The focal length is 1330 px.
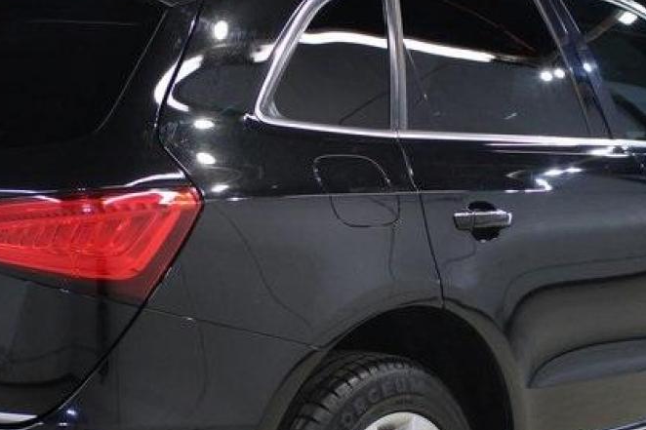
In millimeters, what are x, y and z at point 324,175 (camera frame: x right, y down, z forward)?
(2, -76, 2640)

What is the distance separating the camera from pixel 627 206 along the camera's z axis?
3.43 metres

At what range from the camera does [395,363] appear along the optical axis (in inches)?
109

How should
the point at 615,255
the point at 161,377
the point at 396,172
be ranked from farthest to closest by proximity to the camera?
the point at 615,255, the point at 396,172, the point at 161,377

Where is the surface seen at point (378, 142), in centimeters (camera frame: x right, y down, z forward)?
(11, -15, 281)

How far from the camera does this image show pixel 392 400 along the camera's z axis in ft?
8.89

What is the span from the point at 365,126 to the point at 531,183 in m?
0.51

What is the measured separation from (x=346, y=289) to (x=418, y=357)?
0.49 meters

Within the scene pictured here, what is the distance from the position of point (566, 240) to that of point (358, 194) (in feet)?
2.31

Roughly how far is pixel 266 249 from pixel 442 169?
0.58 meters

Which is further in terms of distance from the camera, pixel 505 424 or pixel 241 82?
pixel 505 424

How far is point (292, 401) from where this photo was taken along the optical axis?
2.55m

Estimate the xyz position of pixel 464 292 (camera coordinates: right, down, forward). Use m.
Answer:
(0.30, 0.17, 2.87)

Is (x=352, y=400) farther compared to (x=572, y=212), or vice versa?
(x=572, y=212)

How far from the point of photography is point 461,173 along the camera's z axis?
9.67ft

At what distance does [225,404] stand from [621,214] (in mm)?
1402

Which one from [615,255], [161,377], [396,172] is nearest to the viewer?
[161,377]

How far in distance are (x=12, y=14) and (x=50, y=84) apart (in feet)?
0.89

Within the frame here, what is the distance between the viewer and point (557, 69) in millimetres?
3475

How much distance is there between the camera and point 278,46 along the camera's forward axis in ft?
8.91

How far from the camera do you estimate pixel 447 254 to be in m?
2.84

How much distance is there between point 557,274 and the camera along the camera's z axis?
3.14 m

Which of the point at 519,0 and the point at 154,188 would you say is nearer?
the point at 154,188
